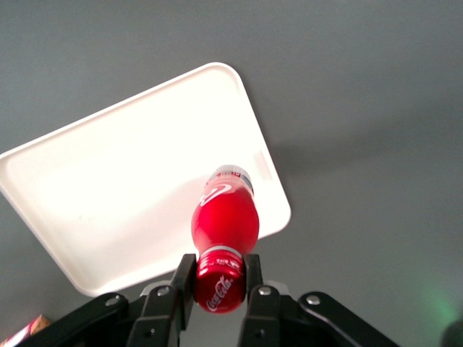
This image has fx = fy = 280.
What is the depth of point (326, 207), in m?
0.43
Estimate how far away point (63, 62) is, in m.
0.35
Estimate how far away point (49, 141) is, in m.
0.38
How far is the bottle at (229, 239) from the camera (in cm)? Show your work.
Actual span ≈ 4.0 cm
Opposite edges: (193, 239), (257, 239)
Span in pixels = 257 − 193 = 64 px
Depth = focal length × actual span / span in pixels = 280 × 4.0 / 64 = 17.5 cm
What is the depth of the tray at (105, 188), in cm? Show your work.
Actual span ≈ 37.6 cm
Opposite edges: (30, 229), (264, 139)
Span in pixels = √((264 − 30)² + (229 − 139)²) = 251 px
Depth = focal length × actual span / span in pixels = 280 × 37.6 / 251 = 41.9 cm
